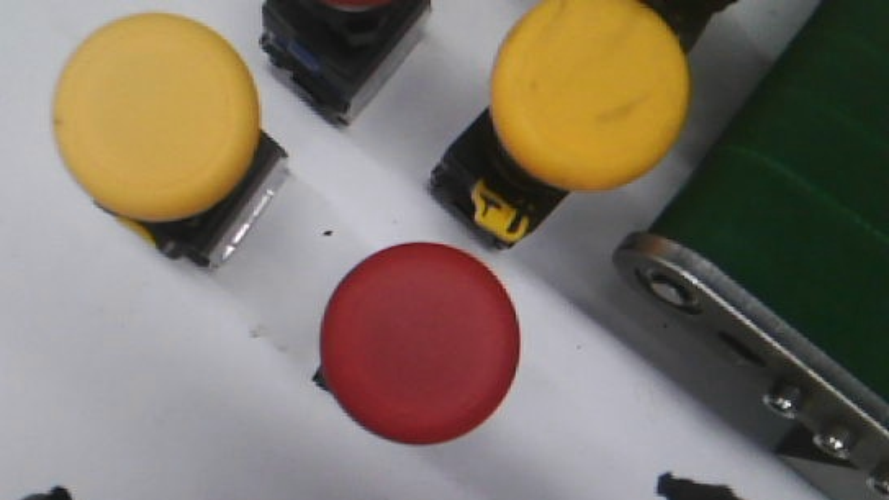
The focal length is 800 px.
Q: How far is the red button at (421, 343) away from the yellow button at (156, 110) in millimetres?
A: 65 millimetres
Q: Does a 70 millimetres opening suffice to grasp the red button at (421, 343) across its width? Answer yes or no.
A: Yes
